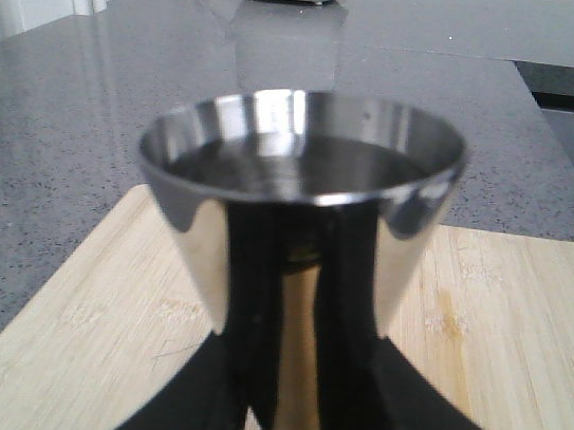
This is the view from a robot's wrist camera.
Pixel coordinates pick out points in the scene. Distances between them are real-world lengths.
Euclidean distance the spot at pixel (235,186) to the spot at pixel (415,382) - 5 cm
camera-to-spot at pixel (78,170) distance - 38 cm
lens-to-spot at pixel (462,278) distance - 27 cm
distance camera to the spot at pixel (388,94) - 56 cm
